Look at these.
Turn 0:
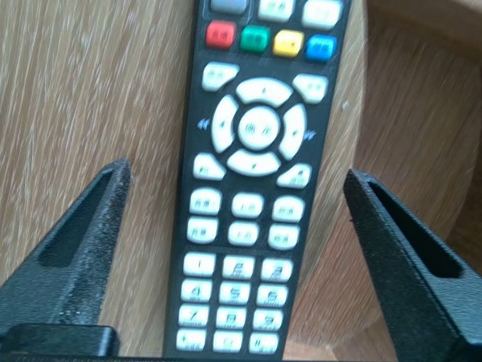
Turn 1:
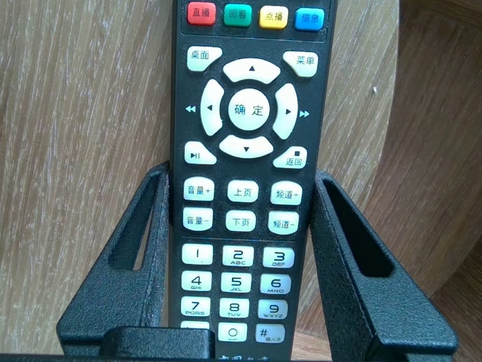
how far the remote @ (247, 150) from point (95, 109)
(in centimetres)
about 6.2cm
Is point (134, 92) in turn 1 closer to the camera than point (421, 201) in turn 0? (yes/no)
yes
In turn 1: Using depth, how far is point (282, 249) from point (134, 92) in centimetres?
about 8.0cm
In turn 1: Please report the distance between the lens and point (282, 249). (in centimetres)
about 12.0cm
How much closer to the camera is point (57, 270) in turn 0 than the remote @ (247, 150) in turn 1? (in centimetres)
3.7cm
